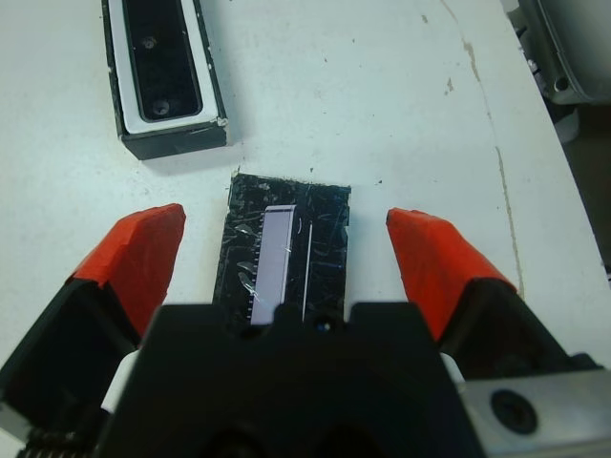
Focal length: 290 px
Question: Depth check: which is nearer the camera, the lid near <319, 223> or pixel <98, 171>?
Answer: the lid near <319, 223>

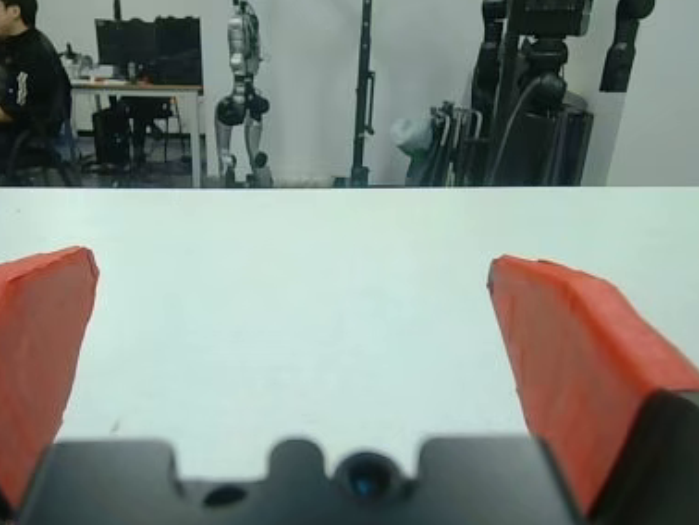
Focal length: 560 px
Question: Depth check: which is nearer the camera, pixel <600, 235> or pixel <222, 26>?
Answer: pixel <600, 235>

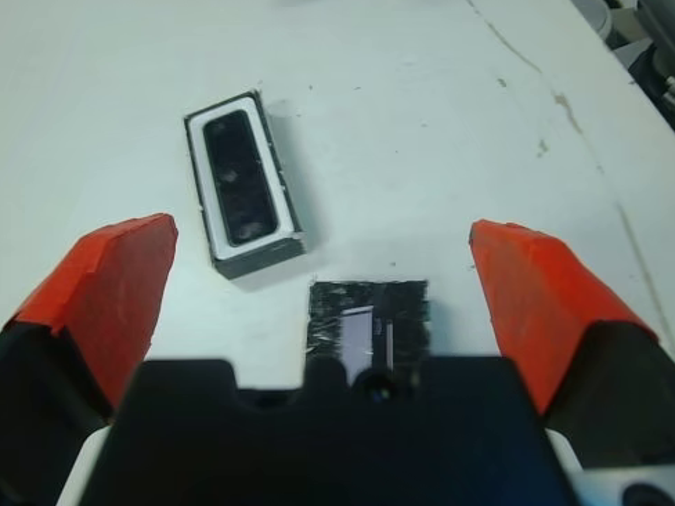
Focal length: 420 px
Question: Depth check: which is nearer the camera, pixel <10, 86> or the lid near <368, 321>?
Answer: the lid near <368, 321>

